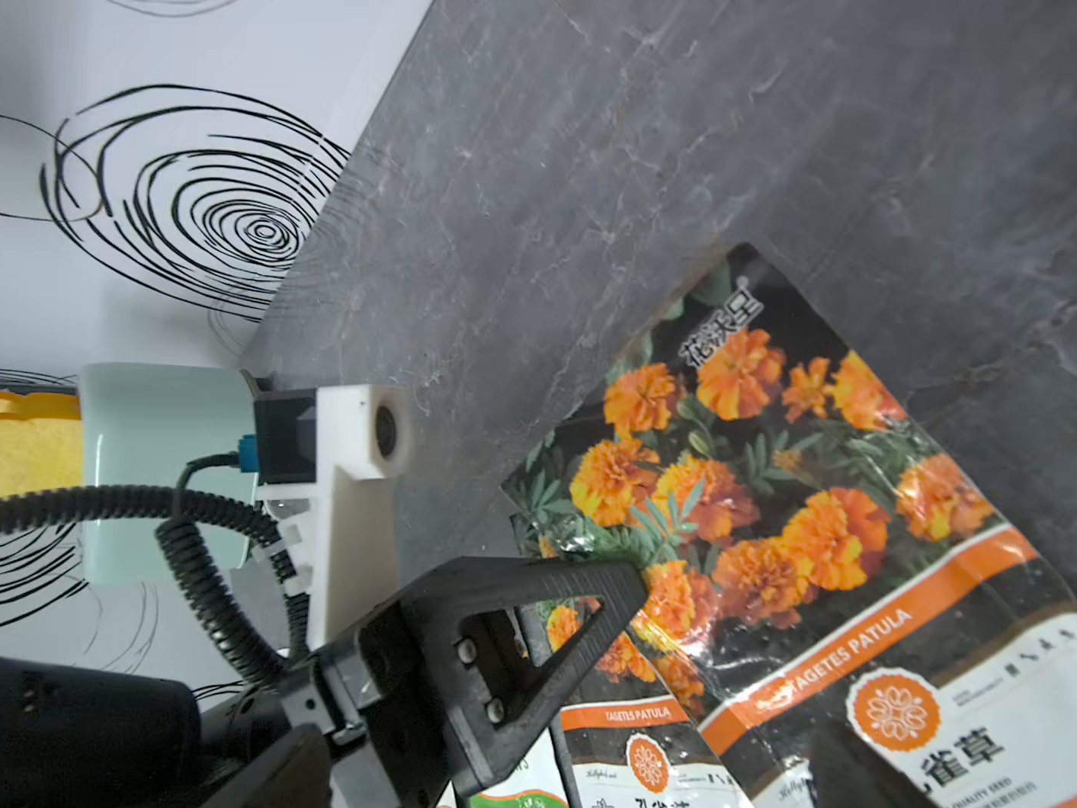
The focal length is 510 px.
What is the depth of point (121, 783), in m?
0.15
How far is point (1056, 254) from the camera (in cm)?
14.4
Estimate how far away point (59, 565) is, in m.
0.70
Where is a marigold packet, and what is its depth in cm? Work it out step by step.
Position in the image: (855, 598)
Edges: (710, 748), (982, 495)
Size in the image = sqrt((982 - 710)^2 + (748 - 495)^2) = 371 px
Physical size ≈ 11.0 cm
Distance from the camera = focal length * physical size / size in the image = 510 * 11.0 / 371 = 15.1 cm
